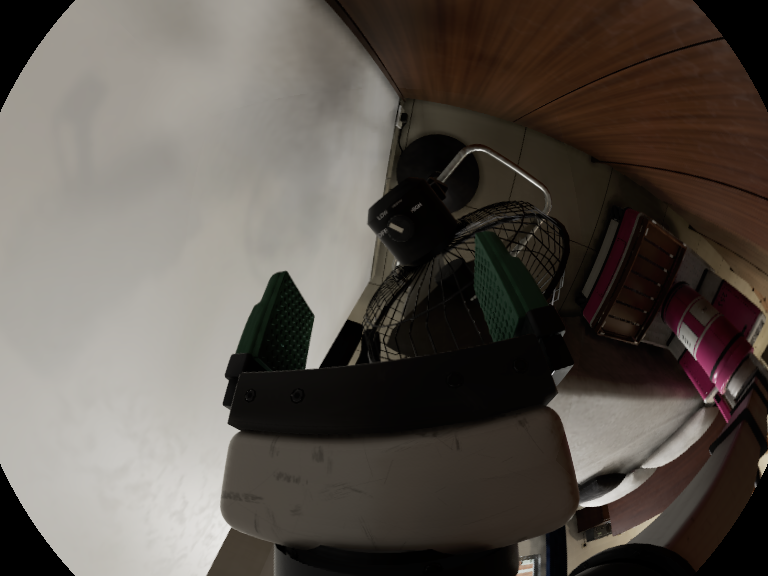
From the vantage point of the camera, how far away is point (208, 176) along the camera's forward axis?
17.8 cm

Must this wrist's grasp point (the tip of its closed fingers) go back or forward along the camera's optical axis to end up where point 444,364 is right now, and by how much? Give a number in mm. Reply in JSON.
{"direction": "back", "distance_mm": 68}

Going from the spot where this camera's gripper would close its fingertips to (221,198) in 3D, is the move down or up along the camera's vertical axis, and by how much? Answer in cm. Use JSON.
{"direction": "up", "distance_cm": 8.4}

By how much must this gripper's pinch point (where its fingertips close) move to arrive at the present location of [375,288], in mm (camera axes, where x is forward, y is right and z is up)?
(1126, -42, -7)

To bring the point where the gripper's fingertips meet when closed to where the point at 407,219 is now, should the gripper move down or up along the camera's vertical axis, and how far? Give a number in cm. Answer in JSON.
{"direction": "up", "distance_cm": 5.8}

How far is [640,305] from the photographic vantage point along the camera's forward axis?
0.708 m

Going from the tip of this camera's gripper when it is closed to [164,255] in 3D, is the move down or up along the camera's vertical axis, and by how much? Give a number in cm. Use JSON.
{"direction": "up", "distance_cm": 2.2}

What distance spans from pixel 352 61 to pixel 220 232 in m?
0.410

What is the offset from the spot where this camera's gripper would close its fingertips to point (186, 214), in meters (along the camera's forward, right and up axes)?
(0.036, -0.171, 0.059)

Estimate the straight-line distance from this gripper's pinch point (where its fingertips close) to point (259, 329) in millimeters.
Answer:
66

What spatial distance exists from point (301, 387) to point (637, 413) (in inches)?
55.64

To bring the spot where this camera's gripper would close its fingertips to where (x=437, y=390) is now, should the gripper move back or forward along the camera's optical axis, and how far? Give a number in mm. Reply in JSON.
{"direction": "back", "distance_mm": 73}

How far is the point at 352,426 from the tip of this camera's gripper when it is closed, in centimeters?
8.5

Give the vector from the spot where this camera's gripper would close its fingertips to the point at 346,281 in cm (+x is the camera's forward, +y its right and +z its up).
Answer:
(63.5, -11.4, 1.5)

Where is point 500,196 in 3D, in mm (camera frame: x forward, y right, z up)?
(929, 481, 378)

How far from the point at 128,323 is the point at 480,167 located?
3.593 feet

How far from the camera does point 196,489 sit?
194mm

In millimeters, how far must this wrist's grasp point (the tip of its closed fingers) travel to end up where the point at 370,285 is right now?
1126

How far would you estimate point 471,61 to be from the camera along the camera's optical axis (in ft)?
1.119

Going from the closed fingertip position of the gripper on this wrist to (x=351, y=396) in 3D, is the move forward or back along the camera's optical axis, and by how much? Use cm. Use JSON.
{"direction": "back", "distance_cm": 6.9}
